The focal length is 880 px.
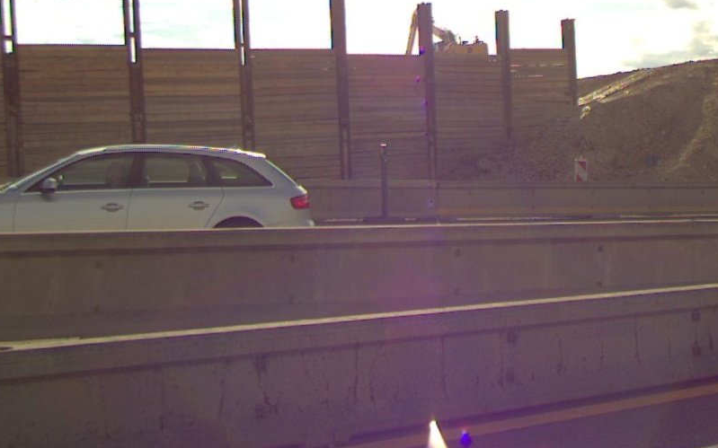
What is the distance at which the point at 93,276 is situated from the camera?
6.90 meters

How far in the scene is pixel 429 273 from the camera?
7.82m

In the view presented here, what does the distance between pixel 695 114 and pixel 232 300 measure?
947 inches

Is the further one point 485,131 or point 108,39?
point 485,131

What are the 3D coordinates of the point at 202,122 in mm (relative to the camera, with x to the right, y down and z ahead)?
(-4349, -2766, 25154)

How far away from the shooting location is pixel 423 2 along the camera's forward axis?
28309 millimetres

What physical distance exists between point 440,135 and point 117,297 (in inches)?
892

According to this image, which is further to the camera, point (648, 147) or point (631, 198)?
point (648, 147)

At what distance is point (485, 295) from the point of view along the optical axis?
7.95 metres

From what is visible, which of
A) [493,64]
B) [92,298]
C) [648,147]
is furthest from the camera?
[493,64]

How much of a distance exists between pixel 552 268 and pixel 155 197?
4202mm

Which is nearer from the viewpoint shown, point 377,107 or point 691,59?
point 377,107

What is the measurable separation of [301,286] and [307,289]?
0.18 feet

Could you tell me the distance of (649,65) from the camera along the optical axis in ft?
119

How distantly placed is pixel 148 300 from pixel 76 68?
1799 cm

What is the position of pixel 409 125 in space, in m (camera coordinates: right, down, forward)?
(1.65, -3.05, 28.32)

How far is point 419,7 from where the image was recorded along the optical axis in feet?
92.6

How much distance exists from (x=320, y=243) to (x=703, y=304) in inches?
121

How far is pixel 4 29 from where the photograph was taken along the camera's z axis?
2278cm

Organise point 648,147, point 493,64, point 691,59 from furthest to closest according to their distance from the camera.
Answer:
point 691,59 → point 493,64 → point 648,147

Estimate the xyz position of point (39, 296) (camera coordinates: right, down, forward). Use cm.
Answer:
(-234, 50, 679)

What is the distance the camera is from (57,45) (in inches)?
916

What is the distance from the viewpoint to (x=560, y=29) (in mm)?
31293
